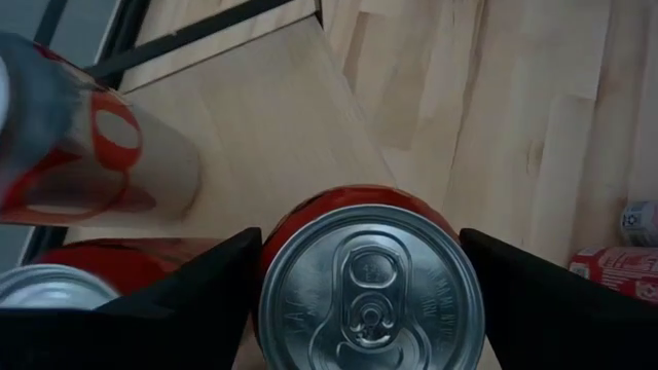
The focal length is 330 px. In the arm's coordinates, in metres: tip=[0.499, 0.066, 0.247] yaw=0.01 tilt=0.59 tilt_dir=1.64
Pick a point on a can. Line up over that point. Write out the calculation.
Can: at (371, 299)
Going straight down, the gripper lands at: (361, 245)
Error right in the picture ≈ 0.001 m
Error up in the picture ≈ -0.014 m
Picture right, in the arm's axes = (cos(yaw), sin(yaw)) = (cos(0.01), sin(0.01)) = (1.000, 0.010)
Picture up, in the arm's axes = (-sin(yaw), cos(yaw)) = (-0.010, 1.000)
Move = error right × picture right + error up × picture up = 0.001 × (1.000, 0.010) + (-0.014) × (-0.010, 1.000) = (0.001, -0.014) m
Goal = tip + move = (0.499, 0.066) + (0.001, -0.014) = (0.500, 0.052) m
Distance to move = √(0.001² + (-0.014)²) = 0.014 m
Already lined up (within 0.02 m)? 0.014 < 0.02, so yes
